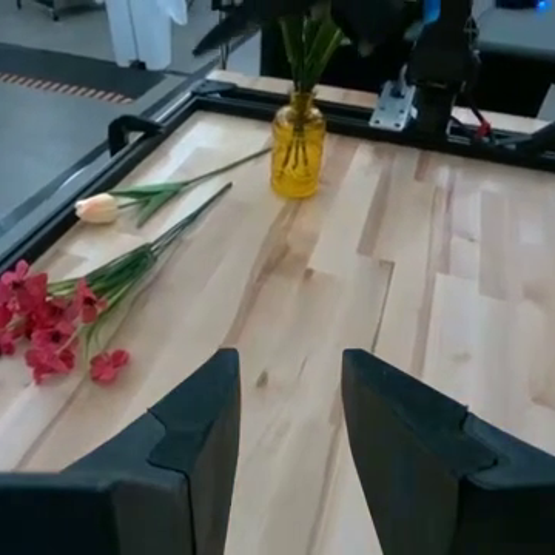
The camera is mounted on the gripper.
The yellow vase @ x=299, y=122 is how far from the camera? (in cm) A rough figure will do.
58 centimeters
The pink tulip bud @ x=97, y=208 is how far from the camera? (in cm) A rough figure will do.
56 centimeters
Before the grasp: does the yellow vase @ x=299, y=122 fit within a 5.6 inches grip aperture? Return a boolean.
true
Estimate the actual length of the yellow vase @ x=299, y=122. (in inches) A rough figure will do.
5 inches
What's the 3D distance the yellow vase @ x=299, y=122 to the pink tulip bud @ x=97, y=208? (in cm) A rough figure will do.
25 centimeters
